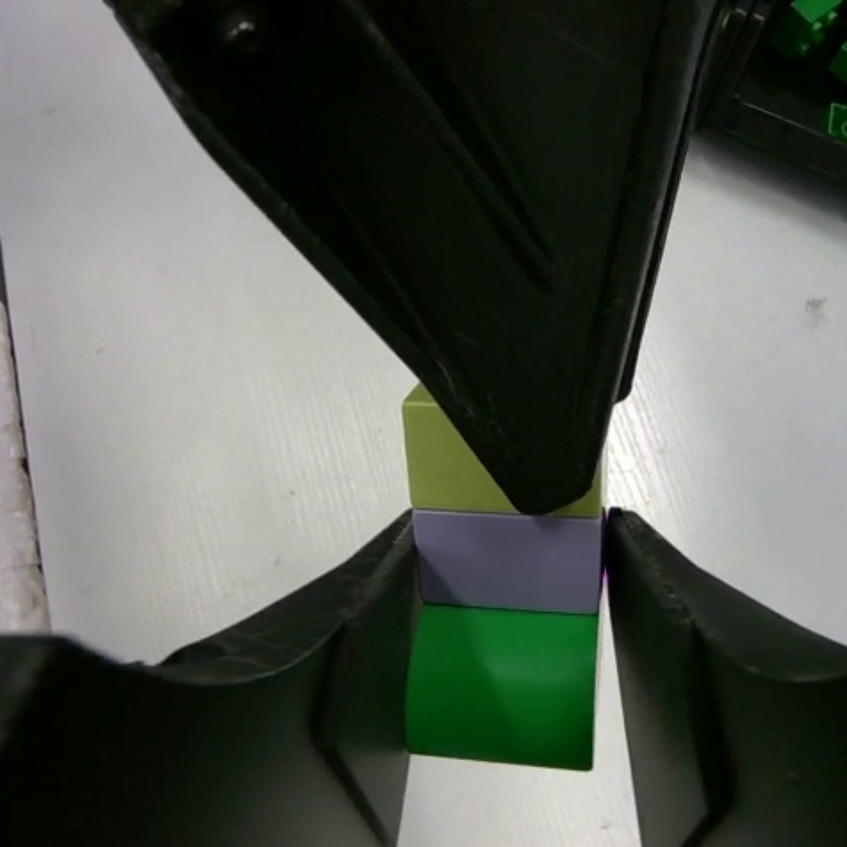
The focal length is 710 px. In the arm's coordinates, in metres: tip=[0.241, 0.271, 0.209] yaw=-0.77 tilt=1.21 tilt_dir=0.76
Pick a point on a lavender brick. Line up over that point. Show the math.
Lavender brick: pixel (507, 562)
Spot straight below the gripper: (518, 523)
Error right in the image ≈ -0.004 m
Error up in the image ≈ -0.012 m
Image right, in the arm's axes = (cos(yaw), sin(yaw)) = (cos(-0.77), sin(-0.77)) = (0.718, -0.696)
Image up, in the arm's axes = (-sin(yaw), cos(yaw)) = (0.696, 0.718)
Move = error right × image right + error up × image up = -0.004 × (0.718, -0.696) + (-0.012) × (0.696, 0.718) = (-0.011, -0.006) m
Target = tip + move = (0.241, 0.271) + (-0.011, -0.006) = (0.230, 0.265) m
Distance to move = √((-0.011)² + (-0.006)²) = 0.013 m
Lined up before moving (within 0.02 m)? 0.013 < 0.02, so yes
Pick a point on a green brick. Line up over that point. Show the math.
Green brick: pixel (498, 705)
Spot straight below the gripper: (518, 523)
Error right in the image ≈ -0.005 m
Error up in the image ≈ -0.035 m
Image right, in the arm's axes = (cos(yaw), sin(yaw)) = (cos(-0.77), sin(-0.77)) = (0.718, -0.696)
Image up, in the arm's axes = (-sin(yaw), cos(yaw)) = (0.696, 0.718)
Move = error right × image right + error up × image up = -0.005 × (0.718, -0.696) + (-0.035) × (0.696, 0.718) = (-0.028, -0.022) m
Target = tip + move = (0.241, 0.271) + (-0.028, -0.022) = (0.213, 0.249) m
Distance to move = √((-0.028)² + (-0.022)²) = 0.036 m
Lined up before moving (within 0.02 m)? 0.036 ≥ 0.02, so no
